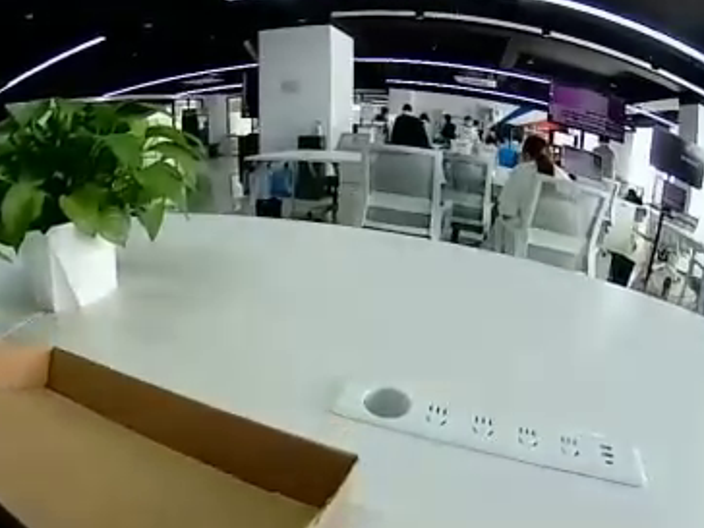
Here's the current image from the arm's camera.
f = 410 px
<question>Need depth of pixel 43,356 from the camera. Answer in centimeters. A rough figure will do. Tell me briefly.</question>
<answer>Pixel 43,356 lies at roughly 27 cm from the camera.</answer>
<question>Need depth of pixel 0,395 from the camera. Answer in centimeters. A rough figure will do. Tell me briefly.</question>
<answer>Pixel 0,395 lies at roughly 22 cm from the camera.</answer>
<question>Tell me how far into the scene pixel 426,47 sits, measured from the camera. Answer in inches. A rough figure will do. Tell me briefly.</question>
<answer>The camera sees pixel 426,47 at a depth of 210 in.</answer>
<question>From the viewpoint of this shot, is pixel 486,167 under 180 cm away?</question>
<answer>No</answer>
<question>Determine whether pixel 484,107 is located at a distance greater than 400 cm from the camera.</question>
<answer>Yes</answer>
